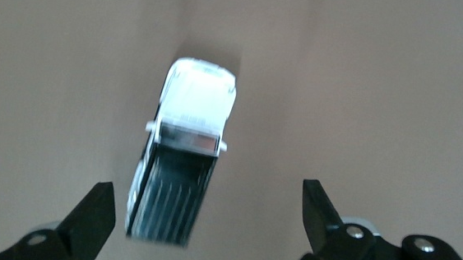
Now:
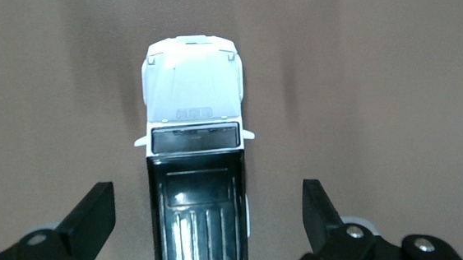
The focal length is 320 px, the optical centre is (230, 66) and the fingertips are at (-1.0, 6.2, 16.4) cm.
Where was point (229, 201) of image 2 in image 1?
[197, 185]
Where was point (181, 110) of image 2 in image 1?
[184, 115]
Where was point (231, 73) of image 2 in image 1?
[227, 101]
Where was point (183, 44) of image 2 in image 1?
[202, 68]
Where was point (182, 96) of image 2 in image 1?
[189, 105]
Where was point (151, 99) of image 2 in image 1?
[167, 99]
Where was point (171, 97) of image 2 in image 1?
[181, 103]
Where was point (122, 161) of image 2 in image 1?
[132, 135]
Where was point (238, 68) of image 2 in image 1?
[233, 99]
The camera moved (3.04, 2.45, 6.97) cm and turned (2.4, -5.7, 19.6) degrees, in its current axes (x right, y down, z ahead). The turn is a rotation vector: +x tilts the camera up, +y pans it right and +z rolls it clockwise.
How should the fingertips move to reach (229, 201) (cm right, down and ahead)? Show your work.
Same point in image 1: (197, 185)
Lens distortion: small
With the camera's turn undone = (197, 185) rotated by (-2.4, 5.7, -19.6) degrees = (273, 199)
Shift in x = 273 - 229 = 44 px
Pixels from centre = 273 - 230 = 43 px
Depth = (focal length · move right - pixels from centre · move ahead) / shift = (320 · 3.04 - 43 · 6.97) / 44 = (972.8 - 299.71) / 44 = 673.09 / 44 = 15.3 cm
Right of the camera = (x - centre x) · depth / focal length = (229 - 230) · 15.3 / 320 = 0.0 cm
Down from the camera = (y - centre y) · depth / focal length = (201 - 66) · 15.3 / 320 = 6.5 cm
From the fingertips = (right, down, depth) - fingertips = (0.0, 6.5, 15.3) - (-1.0, 6.2, 16.4) = (1.0, 0.3, -1.1) cm
Between the fingers? yes
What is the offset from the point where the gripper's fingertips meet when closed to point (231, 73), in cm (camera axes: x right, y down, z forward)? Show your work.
Same point in image 1: (227, 101)
Lens distortion: small
With the camera's turn undone = (227, 101) rotated by (-2.4, 5.7, -19.6) degrees = (273, 108)
Shift in x = 273 - 231 = 42 px
Pixels from centre = 273 - 230 = 43 px
Depth = (focal length · move right - pixels from centre · move ahead) / shift = (320 · 3.04 - 43 · 6.97) / 42 = (972.8 - 299.71) / 42 = 673.09 / 42 = 16.0 cm
Right of the camera = (x - centre x) · depth / focal length = (231 - 230) · 16.0 / 320 = 0.1 cm
Down from the camera = (y - centre y) · depth / focal length = (73 - 66) · 16.0 / 320 = 0.3 cm
From the fingertips = (right, down, depth) - fingertips = (0.1, 0.3, 16.0) - (-1.0, 6.2, 16.4) = (1.1, -5.9, -0.4) cm
Between the fingers? no
